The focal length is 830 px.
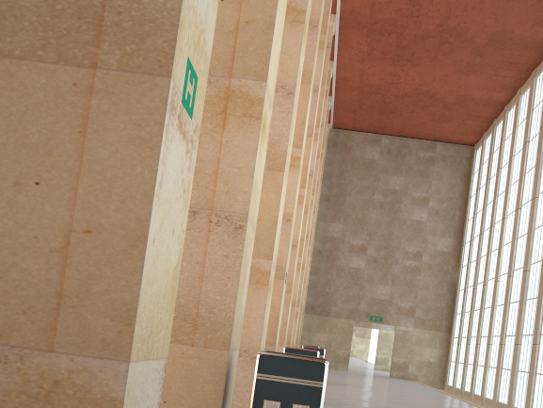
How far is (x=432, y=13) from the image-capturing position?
38.9 m

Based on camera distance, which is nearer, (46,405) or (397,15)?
(46,405)

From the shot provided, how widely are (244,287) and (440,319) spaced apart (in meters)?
47.6

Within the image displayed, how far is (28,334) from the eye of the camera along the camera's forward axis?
19.5 feet

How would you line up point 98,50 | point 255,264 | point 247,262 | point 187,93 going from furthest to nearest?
1. point 255,264
2. point 247,262
3. point 187,93
4. point 98,50

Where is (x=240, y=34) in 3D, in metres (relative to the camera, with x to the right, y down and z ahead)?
(-0.47, -2.58, 13.14)

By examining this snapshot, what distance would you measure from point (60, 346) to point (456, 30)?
3721 cm

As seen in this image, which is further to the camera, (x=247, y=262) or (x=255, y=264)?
(x=255, y=264)

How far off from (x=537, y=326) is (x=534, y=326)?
3.93ft

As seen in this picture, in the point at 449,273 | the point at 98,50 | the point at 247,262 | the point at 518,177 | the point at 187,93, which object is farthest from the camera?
the point at 449,273

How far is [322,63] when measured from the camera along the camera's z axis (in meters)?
33.6

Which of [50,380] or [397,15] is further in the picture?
[397,15]

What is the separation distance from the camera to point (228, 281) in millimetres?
12523

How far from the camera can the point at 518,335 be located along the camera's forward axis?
126 feet

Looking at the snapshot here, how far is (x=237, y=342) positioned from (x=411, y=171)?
48.6 metres

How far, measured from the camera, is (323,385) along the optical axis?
1173cm

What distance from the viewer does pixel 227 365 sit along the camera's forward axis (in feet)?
40.4

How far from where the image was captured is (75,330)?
19.4 ft

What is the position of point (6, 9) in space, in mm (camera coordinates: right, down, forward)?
(-1937, -1404, 6358)

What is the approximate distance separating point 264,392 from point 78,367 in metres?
6.25

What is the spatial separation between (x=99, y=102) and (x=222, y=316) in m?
6.73

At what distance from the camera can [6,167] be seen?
616 centimetres

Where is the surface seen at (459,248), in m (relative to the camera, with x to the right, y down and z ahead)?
(13.55, 3.17, 59.46)
